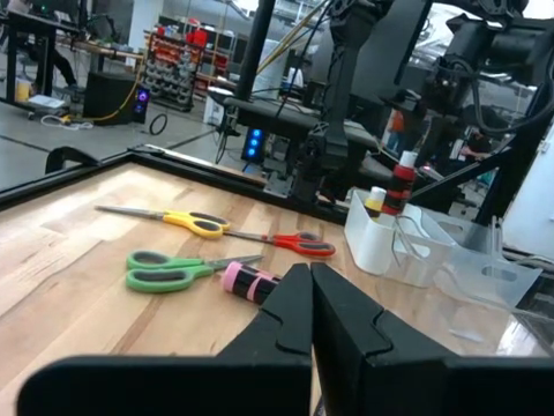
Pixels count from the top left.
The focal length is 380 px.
From where the picture was taken, the pink bottle at (248, 281) is about 40.3 centimeters away.
In this image, the depth of point (223, 178) is roughly 78.1 centimeters.
Point (230, 258) has a depth from the camera of 49.7 centimeters.
